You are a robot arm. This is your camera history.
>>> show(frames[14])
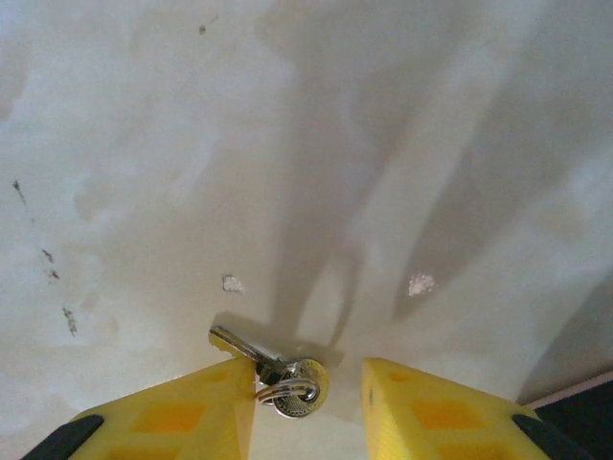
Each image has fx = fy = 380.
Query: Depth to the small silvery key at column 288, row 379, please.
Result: 9.4 cm
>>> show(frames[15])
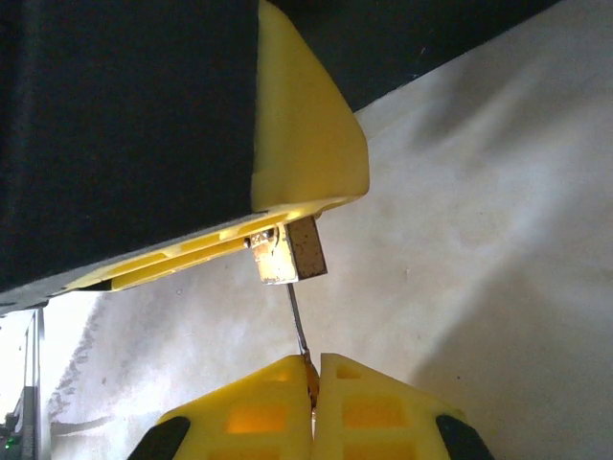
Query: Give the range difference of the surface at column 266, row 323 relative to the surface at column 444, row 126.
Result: 3.3 cm
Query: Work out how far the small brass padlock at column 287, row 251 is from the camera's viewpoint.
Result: 8.2 cm
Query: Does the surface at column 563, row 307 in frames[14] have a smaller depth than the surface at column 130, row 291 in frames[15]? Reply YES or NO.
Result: YES
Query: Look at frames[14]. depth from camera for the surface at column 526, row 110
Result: 8.3 cm
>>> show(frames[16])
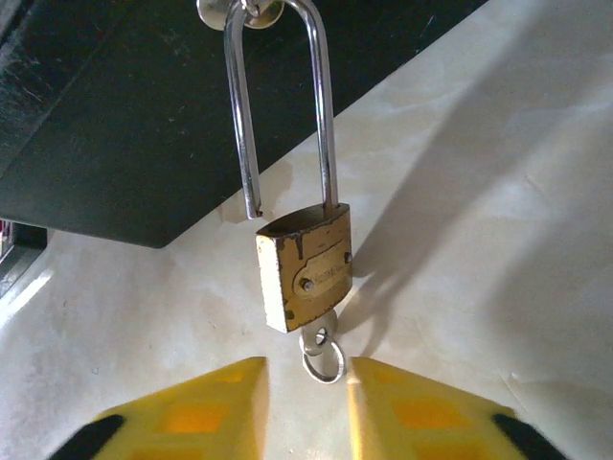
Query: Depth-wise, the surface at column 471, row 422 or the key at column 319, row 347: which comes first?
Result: the surface at column 471, row 422
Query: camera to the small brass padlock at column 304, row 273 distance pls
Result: 9.2 cm
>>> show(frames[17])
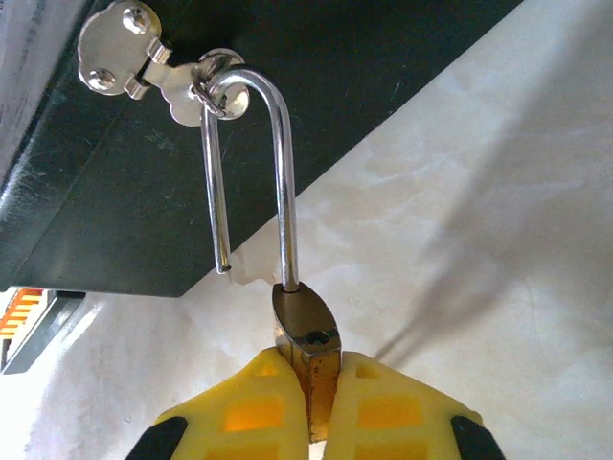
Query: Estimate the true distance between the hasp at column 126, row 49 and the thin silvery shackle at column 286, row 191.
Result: 4.5 cm
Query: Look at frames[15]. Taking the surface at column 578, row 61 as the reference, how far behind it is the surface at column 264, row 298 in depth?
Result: 6.1 cm
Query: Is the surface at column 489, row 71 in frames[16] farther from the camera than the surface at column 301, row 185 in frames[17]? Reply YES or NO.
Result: NO
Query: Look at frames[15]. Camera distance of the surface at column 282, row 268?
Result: 8.5 cm
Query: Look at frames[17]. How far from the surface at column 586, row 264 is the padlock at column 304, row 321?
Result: 6.4 cm
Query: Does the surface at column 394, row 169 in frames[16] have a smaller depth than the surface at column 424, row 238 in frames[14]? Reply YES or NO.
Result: NO
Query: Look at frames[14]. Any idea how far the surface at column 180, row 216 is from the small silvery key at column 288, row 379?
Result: 4.8 cm
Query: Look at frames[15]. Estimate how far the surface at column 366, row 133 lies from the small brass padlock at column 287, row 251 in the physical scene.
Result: 6.9 cm
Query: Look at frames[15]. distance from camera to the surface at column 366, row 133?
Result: 13.3 cm
